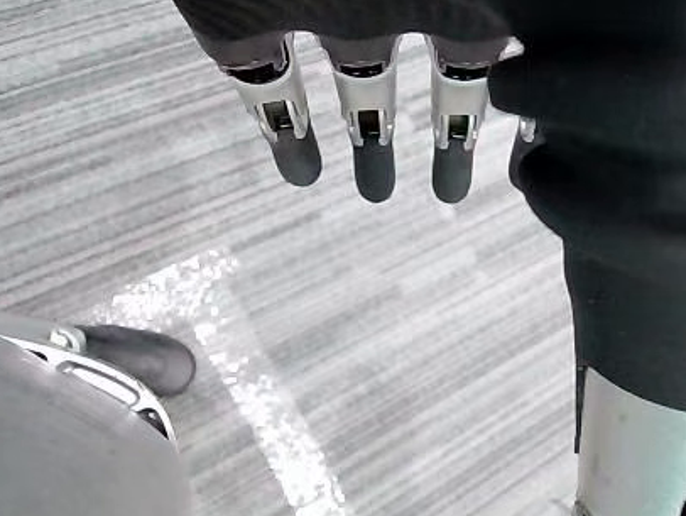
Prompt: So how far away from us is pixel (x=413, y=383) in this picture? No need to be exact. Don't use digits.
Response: Sixty-one centimetres.

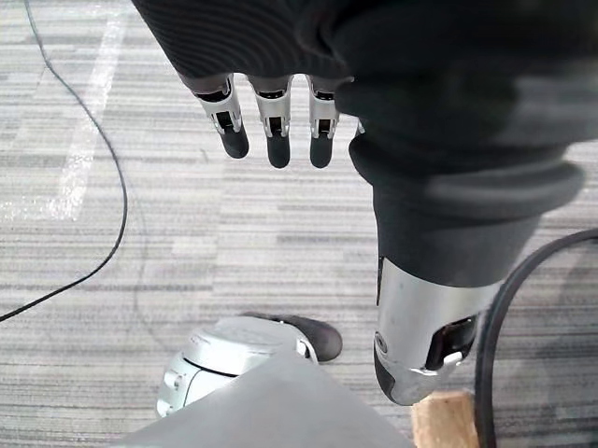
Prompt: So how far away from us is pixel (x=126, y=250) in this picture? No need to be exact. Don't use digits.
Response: Fifty-four centimetres.

